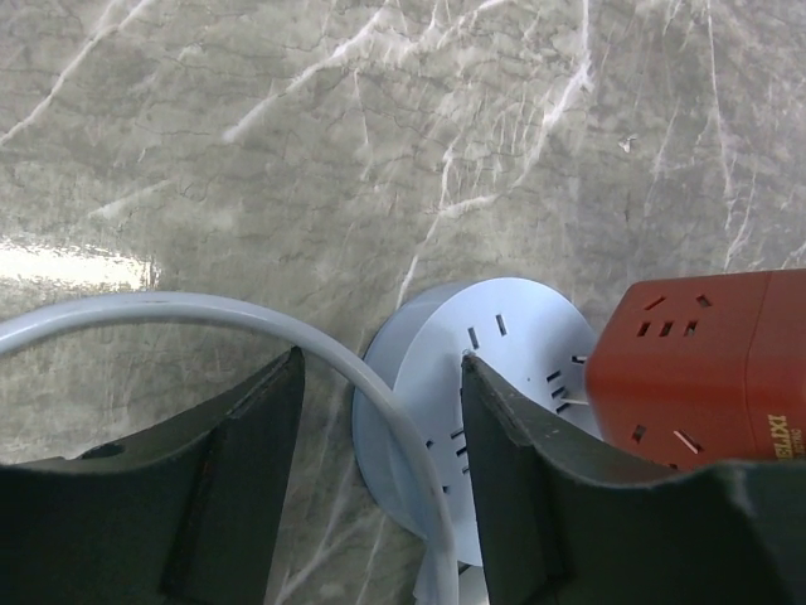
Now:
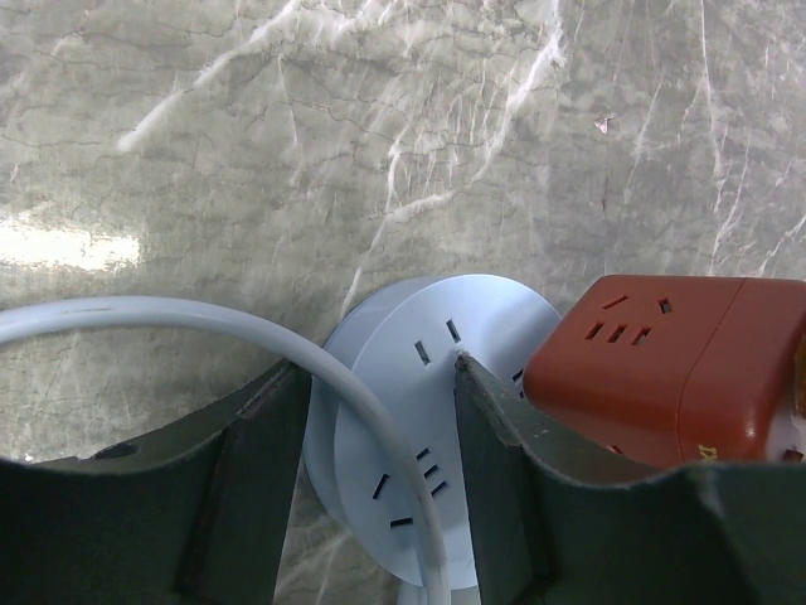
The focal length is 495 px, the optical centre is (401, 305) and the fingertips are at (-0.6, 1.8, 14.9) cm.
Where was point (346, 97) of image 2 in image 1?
[409, 108]
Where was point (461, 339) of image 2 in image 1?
[507, 333]
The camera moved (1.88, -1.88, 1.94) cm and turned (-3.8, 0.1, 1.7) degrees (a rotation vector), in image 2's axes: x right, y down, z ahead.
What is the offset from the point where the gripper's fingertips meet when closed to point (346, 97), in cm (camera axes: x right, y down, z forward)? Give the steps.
Same point in image 1: (409, 108)
Lens distortion: small
With the camera's turn undone = (409, 108) rotated by (3.8, -0.1, -1.7) degrees = (402, 69)
Parallax in x = 402 - 346 = 56 px
Pixels from centre = 402 - 401 = 1 px
Depth = (focal length × move right - pixels from centre × move ahead) / parallax = (495 × 1.88 - 1 × 1.94) / 56 = (930.6 - 1.94) / 56 = 928.66 / 56 = 16.6 cm
Right of the camera = (x - centre x) × depth / focal length = (346 - 401) × 16.6 / 495 = -1.8 cm
Down from the camera = (y - centre y) × depth / focal length = (97 - 305) × 16.6 / 495 = -7.0 cm
Offset = (right, down, depth) - fingertips = (-1.8, -7.0, 16.6) - (-0.6, 1.8, 14.9) = (-1.2, -8.8, 1.7) cm
Would closing now pinch that exact spot? no
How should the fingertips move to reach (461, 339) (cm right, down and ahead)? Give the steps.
Same point in image 1: (507, 333)
Lens distortion: small
With the camera's turn undone = (507, 333) rotated by (3.8, -0.1, -1.7) degrees = (506, 297)
Parallax in x = 506 - 461 = 45 px
Pixels from centre = 506 - 401 = 105 px
Depth = (focal length × move right - pixels from centre × move ahead) / parallax = (495 × 1.88 - 105 × 1.94) / 45 = (930.6 - 203.7) / 45 = 726.9 / 45 = 16.2 cm
Right of the camera = (x - centre x) × depth / focal length = (461 - 401) × 16.2 / 495 = 2.0 cm
Down from the camera = (y - centre y) × depth / focal length = (339 - 305) × 16.2 / 495 = 1.1 cm
Offset = (right, down, depth) - fingertips = (2.0, 1.1, 16.2) - (-0.6, 1.8, 14.9) = (2.6, -0.7, 1.3) cm
Would closing now pinch that exact spot? maybe
